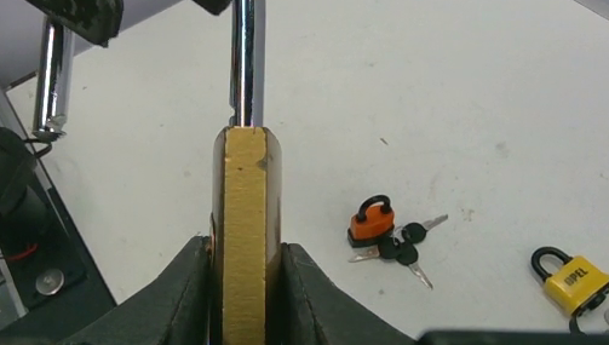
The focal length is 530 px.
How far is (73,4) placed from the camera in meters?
0.115

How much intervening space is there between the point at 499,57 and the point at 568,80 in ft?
0.275

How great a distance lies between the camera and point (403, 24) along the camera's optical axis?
0.734 m

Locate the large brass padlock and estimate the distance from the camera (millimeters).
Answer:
(243, 246), 105 millimeters

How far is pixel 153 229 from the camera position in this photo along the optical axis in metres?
0.569

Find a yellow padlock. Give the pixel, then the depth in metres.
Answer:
(575, 282), 0.491 metres

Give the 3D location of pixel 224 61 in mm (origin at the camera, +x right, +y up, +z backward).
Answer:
(-110, 151, -712)

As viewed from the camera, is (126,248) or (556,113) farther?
(556,113)

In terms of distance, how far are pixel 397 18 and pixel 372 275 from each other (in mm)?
383

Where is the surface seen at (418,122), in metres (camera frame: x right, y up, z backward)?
(0.132, 0.058, -0.637)

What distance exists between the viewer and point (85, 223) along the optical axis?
1.895 ft

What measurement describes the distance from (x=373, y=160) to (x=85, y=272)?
339 mm

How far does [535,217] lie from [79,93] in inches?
22.82

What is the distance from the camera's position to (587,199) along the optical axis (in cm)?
57.0

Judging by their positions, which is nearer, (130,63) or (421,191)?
(421,191)

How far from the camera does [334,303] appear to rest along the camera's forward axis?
9.6 centimetres

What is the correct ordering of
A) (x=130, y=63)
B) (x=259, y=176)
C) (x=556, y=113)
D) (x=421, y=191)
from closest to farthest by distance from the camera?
(x=259, y=176) < (x=421, y=191) < (x=556, y=113) < (x=130, y=63)

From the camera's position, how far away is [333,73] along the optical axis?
2.263ft

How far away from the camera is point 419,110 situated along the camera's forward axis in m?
0.647
